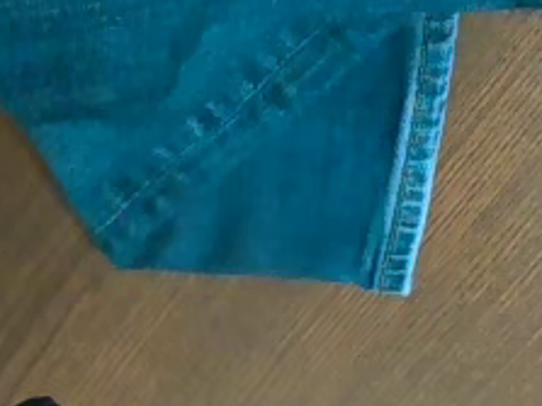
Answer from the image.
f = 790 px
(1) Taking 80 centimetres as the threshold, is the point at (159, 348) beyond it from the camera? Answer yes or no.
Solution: No.
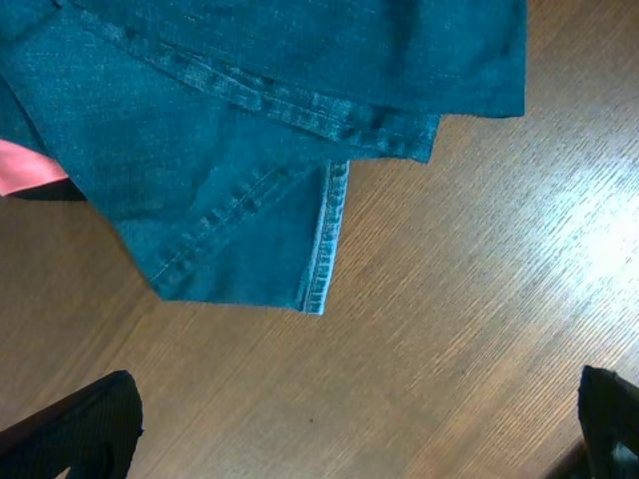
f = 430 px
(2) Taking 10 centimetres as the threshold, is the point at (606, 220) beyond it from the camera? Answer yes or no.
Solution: Yes.
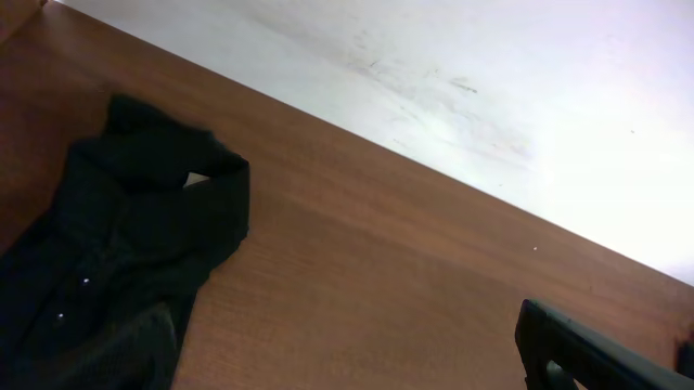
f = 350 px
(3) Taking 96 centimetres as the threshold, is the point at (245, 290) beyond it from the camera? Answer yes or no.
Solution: No.
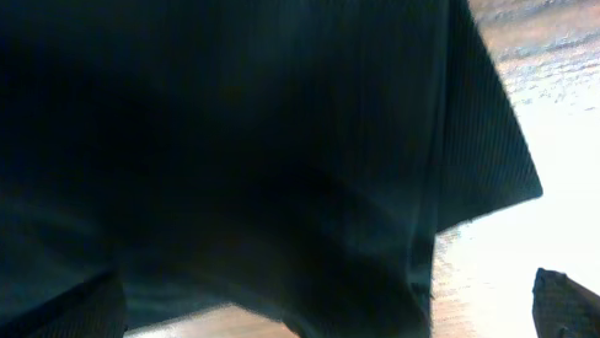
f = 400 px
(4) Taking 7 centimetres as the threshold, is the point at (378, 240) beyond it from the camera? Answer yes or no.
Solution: Yes.
